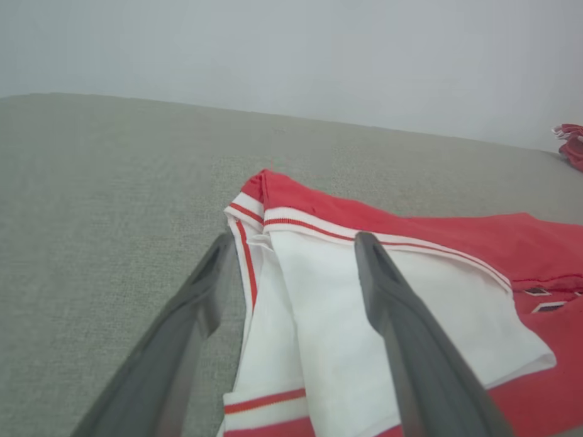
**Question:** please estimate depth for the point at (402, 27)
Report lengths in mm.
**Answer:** That's 561 mm.

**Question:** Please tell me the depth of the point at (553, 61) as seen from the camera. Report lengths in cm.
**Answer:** Depth: 62.2 cm.

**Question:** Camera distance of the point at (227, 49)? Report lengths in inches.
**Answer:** Looks like 21.7 in.

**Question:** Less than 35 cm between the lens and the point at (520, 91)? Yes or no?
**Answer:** No

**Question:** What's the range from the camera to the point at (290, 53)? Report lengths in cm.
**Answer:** 56.7 cm from the camera.

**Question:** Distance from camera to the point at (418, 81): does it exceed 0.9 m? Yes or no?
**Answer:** No

